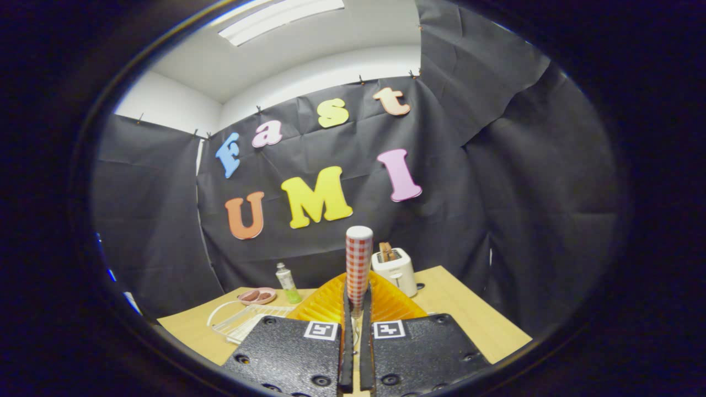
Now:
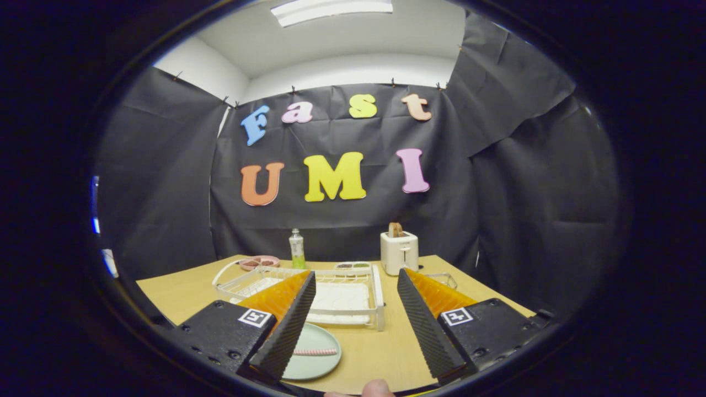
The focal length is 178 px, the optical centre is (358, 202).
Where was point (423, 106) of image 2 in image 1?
[399, 98]
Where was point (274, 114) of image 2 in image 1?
[244, 140]
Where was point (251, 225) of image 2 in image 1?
[246, 258]
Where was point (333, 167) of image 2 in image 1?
[312, 188]
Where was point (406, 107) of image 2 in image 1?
[380, 104]
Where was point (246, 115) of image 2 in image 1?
[219, 146]
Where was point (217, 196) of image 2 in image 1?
[209, 233]
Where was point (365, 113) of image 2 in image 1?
[336, 120]
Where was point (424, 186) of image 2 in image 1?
[416, 190]
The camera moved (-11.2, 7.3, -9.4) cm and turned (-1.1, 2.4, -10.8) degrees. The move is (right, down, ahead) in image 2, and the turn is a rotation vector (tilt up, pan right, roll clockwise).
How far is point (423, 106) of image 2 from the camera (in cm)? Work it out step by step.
In image 1: (399, 98)
Lens distortion: too large to triangulate
Estimated depth ≈ 105.6 cm
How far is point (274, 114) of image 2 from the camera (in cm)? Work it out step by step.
In image 1: (244, 140)
Lens distortion: too large to triangulate
Estimated depth ≈ 102.2 cm
